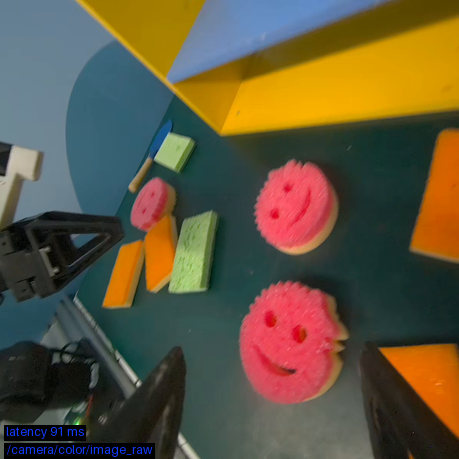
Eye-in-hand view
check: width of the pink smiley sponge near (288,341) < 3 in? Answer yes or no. no
